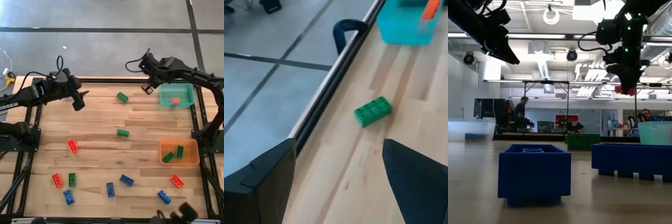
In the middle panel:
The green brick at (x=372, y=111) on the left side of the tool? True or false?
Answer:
false
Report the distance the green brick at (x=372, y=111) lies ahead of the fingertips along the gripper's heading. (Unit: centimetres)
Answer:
25.2 cm
